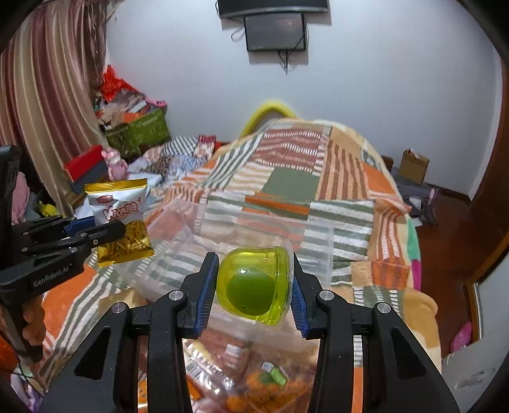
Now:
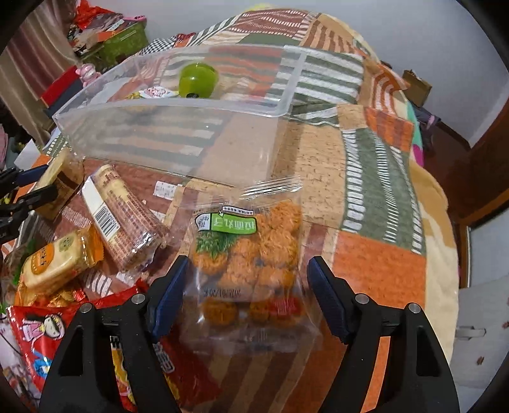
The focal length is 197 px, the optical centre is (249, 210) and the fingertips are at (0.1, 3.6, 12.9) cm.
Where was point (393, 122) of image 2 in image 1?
[393, 269]
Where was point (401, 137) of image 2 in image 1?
[399, 279]
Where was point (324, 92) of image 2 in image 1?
[341, 248]
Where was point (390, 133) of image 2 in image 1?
[390, 279]
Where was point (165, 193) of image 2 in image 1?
[235, 353]
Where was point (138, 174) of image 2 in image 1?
[209, 336]
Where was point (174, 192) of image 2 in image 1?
[242, 353]
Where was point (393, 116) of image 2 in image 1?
[394, 263]
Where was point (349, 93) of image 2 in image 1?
[361, 245]
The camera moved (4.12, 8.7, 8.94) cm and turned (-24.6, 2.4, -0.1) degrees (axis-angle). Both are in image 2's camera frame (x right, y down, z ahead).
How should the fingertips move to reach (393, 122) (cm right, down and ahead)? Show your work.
Match in image 1: (393, 269)
Lens distortion: too large to triangulate
Estimated depth ≈ 16.5 cm
Right of the camera ≈ 16.8 cm
Down from the camera ≈ -10.3 cm
From the fingertips = (right, down, depth) − fingertips = (16.8, -10.3, 16.5) − (0.1, 3.6, 12.9) = (16.7, -13.9, 3.6) cm
Is that point where the fingertips would close? no
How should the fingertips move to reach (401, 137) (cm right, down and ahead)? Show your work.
Match in image 1: (399, 279)
Lens distortion: too large to triangulate
Estimated depth ≈ 16.5 cm
Right of the camera ≈ 17.8 cm
Down from the camera ≈ -8.6 cm
From the fingertips = (right, down, depth) − fingertips = (17.8, -8.6, 16.5) − (0.1, 3.6, 12.9) = (17.7, -12.2, 3.6) cm
Is that point where the fingertips would close? no
